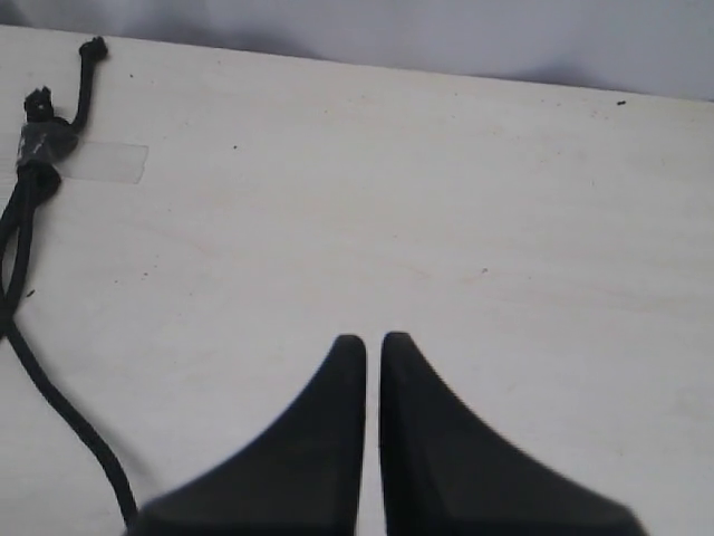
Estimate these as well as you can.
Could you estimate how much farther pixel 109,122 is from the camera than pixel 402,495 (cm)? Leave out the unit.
30.4
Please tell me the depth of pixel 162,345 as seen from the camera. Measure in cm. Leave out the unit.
30.4
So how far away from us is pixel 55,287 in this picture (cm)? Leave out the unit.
31.8
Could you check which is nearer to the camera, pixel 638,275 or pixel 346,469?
pixel 346,469
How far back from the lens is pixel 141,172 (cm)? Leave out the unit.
36.1
